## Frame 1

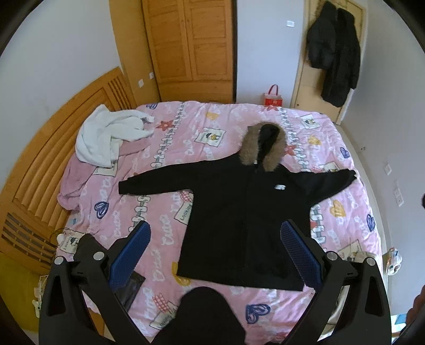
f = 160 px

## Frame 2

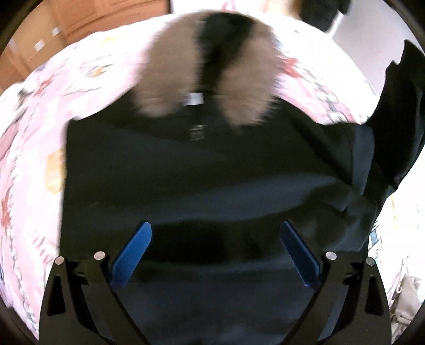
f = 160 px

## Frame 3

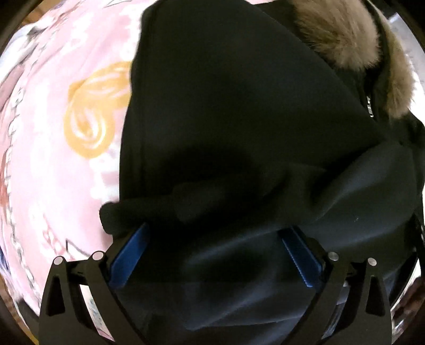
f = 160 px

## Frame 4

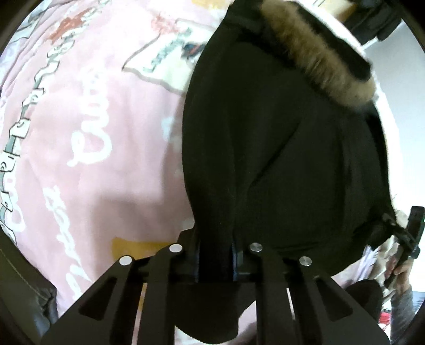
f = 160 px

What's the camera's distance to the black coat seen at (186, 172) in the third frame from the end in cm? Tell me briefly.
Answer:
Looks like 21.3cm.
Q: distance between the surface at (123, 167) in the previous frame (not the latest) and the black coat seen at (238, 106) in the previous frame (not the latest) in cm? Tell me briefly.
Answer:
Just about 10.7cm.
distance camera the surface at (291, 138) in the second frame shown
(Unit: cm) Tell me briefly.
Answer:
It's 24.6cm away.
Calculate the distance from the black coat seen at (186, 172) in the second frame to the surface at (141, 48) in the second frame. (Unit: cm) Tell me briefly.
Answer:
45.1cm
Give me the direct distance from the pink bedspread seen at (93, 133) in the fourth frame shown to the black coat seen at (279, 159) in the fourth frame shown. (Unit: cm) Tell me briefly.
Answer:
It's about 25.5cm.
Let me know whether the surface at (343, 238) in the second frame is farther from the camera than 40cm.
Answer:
no
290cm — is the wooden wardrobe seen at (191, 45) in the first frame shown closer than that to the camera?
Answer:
yes
